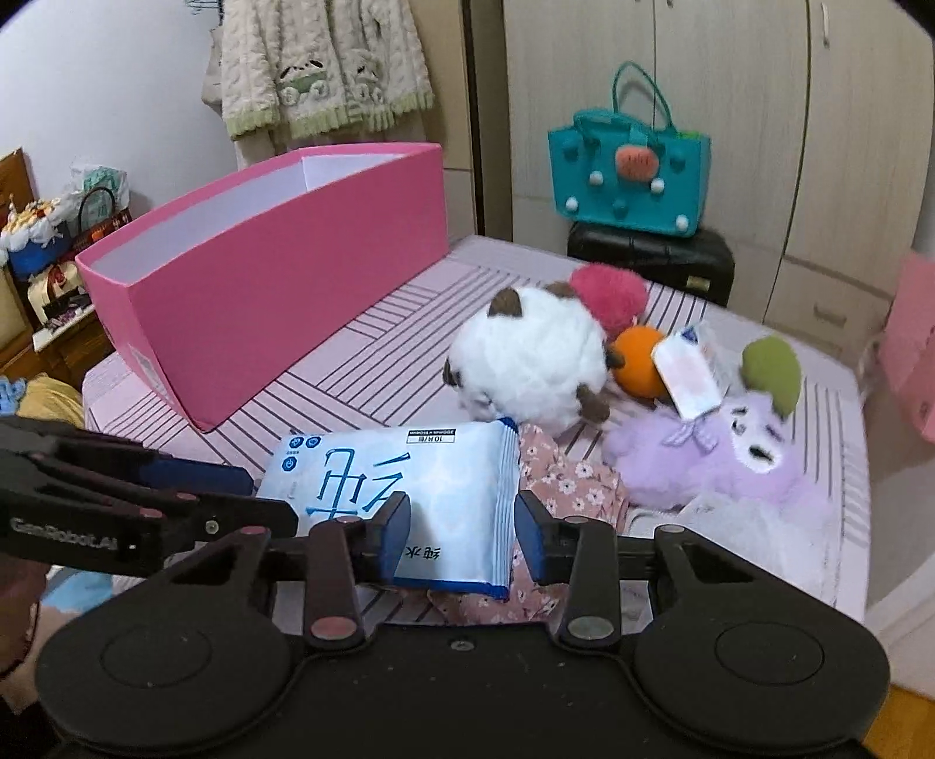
Does the width of the white plush at column 524, row 367 exceed 3.2 centimetres? (yes/no)
yes
Work out how far the green ball at column 771, row 367 is from the white plush at column 524, row 367. Reply in plain English.
Going straight from the green ball at column 771, row 367 to the white plush at column 524, row 367 covers 17.1 centimetres.
What is the depth value of the white plush at column 524, row 367? Reply in plain English.
The z-distance from the camera to the white plush at column 524, row 367 is 19.1 centimetres.
What distance separates the green ball at column 771, row 367 from the camera? Reply in plain English.
From where the picture was taken, the green ball at column 771, row 367 is about 22.4 centimetres away.
Compute the depth of the pink cloth at column 585, row 488 in camera coordinates. Reply in plain English.
In this image, the depth of the pink cloth at column 585, row 488 is roughly 15.3 centimetres.
